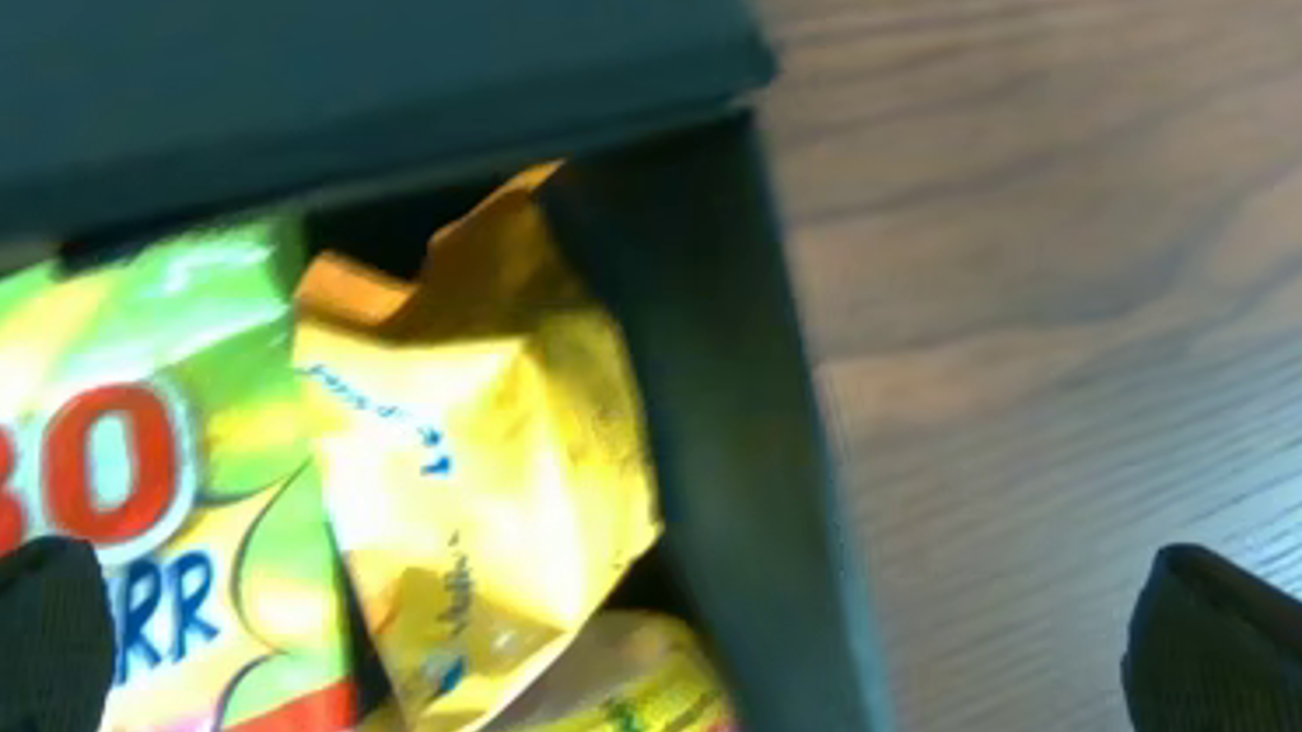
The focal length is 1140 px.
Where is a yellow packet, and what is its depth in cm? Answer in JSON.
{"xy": [467, 369], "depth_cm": 14.7}
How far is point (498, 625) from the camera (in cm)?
15.0
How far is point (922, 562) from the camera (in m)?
0.23
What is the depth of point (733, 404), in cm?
15.1
